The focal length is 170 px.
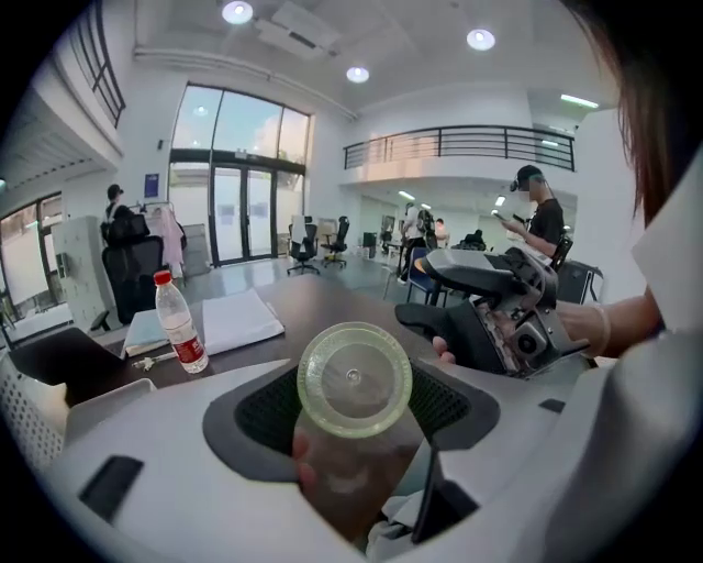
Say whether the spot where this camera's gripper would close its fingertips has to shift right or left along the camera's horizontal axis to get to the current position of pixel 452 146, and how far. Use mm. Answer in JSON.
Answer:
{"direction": "right", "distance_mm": 2180}

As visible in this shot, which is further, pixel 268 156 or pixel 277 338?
pixel 268 156

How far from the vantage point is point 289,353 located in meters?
0.37

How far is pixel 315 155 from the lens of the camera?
12.701 ft

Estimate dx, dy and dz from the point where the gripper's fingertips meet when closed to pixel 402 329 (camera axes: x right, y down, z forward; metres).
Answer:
(0.144, 0.107, 0.388)

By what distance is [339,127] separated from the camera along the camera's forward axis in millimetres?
4051

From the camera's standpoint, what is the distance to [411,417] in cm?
23.5

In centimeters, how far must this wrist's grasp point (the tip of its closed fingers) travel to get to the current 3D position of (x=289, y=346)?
35.0

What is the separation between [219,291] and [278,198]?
9.401 feet

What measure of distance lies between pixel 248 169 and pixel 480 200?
6074 mm

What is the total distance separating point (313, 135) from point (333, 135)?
739 mm

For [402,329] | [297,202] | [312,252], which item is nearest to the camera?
[402,329]

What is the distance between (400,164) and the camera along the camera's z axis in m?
3.60

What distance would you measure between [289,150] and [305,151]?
1.669 ft

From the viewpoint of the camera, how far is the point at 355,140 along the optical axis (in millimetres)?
4146

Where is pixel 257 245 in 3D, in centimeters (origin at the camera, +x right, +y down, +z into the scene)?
(-244.9, -82.9, 383.3)

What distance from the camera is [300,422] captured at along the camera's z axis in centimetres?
21.9

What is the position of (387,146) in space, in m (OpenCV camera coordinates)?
(0.876, -3.490, 3.683)

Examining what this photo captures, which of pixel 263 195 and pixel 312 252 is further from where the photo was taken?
pixel 263 195

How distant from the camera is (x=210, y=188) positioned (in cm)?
260.5

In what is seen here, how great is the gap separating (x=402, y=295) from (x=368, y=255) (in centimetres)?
325.9

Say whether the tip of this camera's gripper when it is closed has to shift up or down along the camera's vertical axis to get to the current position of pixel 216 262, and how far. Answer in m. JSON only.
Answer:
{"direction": "up", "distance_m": 0.418}

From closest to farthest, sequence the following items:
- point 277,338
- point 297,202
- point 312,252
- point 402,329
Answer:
point 277,338 < point 402,329 < point 312,252 < point 297,202

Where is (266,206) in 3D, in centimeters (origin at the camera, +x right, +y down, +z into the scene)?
(-221.5, -182.7, 372.1)

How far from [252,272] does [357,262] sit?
108.61 inches

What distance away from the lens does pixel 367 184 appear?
4.58 metres

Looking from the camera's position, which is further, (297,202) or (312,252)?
(297,202)
